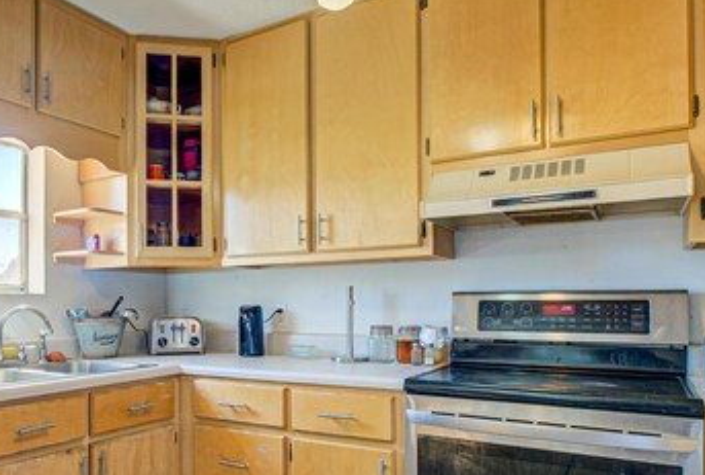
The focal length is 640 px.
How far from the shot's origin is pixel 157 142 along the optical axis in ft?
9.74

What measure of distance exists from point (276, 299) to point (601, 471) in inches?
64.3

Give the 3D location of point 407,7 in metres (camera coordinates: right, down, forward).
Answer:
(0.19, -0.87, 2.65)

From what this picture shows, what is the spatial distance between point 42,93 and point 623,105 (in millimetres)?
2043

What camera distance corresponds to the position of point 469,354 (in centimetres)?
261

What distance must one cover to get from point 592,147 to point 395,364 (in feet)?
3.50

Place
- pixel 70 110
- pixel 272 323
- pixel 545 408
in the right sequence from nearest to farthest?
1. pixel 545 408
2. pixel 70 110
3. pixel 272 323

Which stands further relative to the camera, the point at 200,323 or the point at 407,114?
the point at 200,323

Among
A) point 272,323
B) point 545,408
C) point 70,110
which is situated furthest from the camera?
point 272,323

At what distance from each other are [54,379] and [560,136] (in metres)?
1.93

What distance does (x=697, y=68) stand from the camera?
230 centimetres

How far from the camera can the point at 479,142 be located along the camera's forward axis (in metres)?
2.49

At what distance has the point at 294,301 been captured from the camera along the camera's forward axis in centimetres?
307

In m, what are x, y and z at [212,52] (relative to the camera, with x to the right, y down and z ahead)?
(-0.66, -0.85, 3.00)

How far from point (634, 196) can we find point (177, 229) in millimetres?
1812

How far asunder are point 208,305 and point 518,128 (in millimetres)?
1707

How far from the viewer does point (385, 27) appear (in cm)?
268

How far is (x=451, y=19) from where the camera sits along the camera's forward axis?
257 cm

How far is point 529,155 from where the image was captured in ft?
7.97

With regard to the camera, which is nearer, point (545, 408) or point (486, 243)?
point (545, 408)

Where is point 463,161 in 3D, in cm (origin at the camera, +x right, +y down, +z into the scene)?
(39, -27, 251)

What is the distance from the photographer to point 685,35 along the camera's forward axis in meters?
2.30

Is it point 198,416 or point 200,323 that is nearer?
point 198,416
